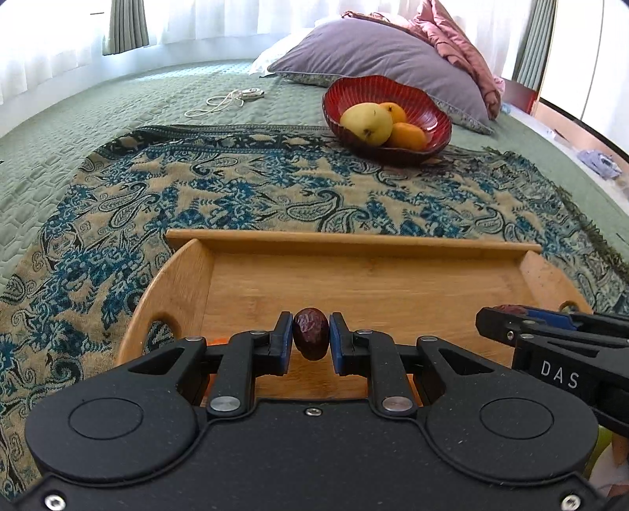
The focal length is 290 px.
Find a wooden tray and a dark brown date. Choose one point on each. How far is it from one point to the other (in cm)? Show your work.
Wooden tray: at (366, 283), depth: about 22.2 cm
Dark brown date: at (311, 332), depth: about 13.9 cm
Difference in the image plane: about 4.4 cm
Depth difference = 22.2 - 13.9 = 8.3 cm
Total distance = sqrt(difference in the image plane^2 + depth difference^2) = sqrt(4.4^2 + 8.3^2) = 9.4 cm
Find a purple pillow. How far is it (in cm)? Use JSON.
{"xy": [377, 55], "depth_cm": 69.3}
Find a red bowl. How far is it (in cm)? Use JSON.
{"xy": [436, 118], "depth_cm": 44.2}
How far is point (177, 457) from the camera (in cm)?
4.0
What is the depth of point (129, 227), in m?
0.25
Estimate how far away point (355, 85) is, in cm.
45.9
